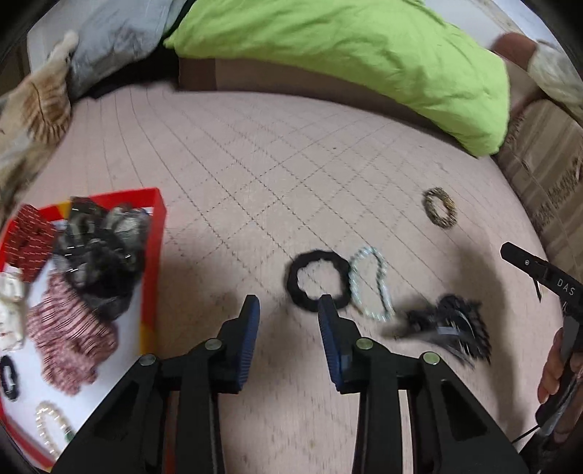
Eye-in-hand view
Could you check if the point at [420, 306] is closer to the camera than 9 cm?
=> Nope
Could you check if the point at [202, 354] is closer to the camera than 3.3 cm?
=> Nope
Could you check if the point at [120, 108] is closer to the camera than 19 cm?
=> Nope
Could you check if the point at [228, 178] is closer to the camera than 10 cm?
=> Nope
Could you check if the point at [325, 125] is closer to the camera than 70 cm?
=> Yep
